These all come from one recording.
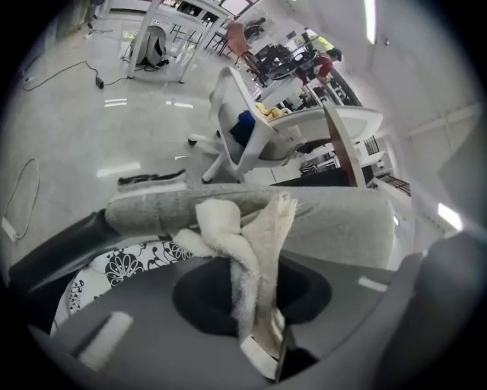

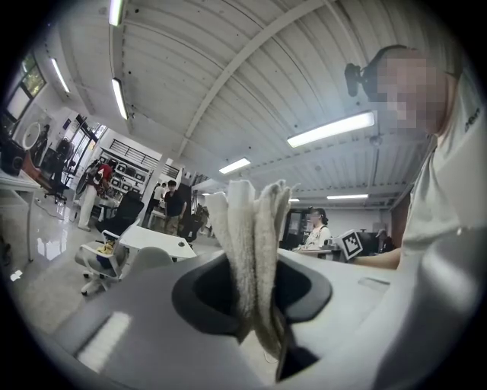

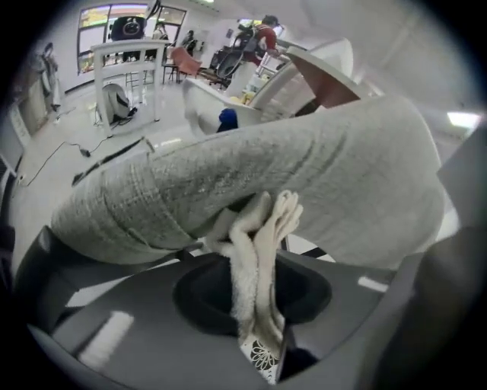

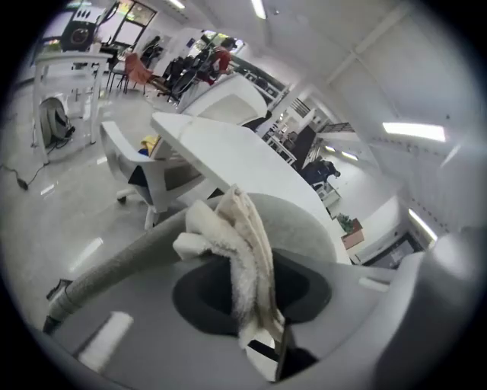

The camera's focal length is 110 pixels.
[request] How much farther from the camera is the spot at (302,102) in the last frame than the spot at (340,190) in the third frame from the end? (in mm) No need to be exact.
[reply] 3088
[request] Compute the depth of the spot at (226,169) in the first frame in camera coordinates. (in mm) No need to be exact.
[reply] 901
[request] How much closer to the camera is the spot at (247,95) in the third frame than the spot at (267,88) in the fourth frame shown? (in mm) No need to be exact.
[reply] 1713
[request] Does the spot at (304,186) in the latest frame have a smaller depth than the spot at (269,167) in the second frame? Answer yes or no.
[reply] Yes.
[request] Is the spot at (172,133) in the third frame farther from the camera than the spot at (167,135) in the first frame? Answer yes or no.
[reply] Yes.
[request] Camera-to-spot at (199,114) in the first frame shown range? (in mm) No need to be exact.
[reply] 858
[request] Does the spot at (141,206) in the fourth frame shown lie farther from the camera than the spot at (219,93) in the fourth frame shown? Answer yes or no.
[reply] Yes.
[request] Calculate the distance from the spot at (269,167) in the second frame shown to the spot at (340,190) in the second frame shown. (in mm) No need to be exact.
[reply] 2509
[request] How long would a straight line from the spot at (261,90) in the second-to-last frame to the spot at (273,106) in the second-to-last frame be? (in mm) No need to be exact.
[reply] 108
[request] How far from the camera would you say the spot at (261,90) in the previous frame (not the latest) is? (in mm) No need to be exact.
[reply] 255
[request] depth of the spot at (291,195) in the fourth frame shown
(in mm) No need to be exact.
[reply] 320
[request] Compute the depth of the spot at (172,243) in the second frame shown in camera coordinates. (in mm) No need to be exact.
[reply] 1083
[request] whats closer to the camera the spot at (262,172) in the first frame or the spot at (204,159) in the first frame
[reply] spot at (204,159) in the first frame
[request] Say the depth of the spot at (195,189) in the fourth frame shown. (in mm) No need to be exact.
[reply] 1103
